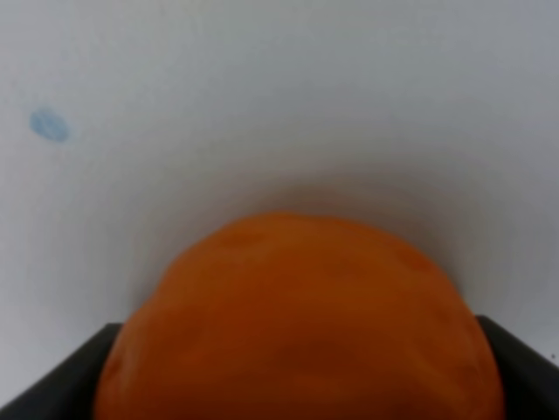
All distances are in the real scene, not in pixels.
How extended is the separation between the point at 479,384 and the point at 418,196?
44 mm

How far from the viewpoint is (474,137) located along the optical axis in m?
0.114

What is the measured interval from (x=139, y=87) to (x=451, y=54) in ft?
0.213

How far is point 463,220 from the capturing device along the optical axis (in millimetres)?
120

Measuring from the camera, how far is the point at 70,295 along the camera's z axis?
127 mm

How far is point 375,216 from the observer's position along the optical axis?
0.395ft

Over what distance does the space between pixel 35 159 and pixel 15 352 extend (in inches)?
1.99

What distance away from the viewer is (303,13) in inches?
4.19

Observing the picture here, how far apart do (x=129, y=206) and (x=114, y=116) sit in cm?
2.0

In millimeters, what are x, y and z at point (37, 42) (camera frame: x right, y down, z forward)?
(-49, -35, 108)

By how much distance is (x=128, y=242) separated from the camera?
0.401 feet

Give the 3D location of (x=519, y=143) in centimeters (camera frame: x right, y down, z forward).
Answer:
(5.2, -1.5, 11.5)

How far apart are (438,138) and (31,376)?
93 millimetres

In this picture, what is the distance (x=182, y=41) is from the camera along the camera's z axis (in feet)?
0.354

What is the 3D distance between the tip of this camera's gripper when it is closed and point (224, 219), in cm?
3.4

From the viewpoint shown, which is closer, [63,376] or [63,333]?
[63,376]

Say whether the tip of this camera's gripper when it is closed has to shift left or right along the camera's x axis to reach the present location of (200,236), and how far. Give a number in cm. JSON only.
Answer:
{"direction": "left", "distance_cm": 2.3}

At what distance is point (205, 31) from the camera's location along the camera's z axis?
4.22 inches

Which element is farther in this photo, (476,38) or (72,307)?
(72,307)

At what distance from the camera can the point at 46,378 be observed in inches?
3.82

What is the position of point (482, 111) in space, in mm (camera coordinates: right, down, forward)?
(43, -22, 113)

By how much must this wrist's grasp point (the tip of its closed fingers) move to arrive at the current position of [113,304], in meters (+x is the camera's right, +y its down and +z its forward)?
(-0.045, -0.009, 0.008)

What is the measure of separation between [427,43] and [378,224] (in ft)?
0.131
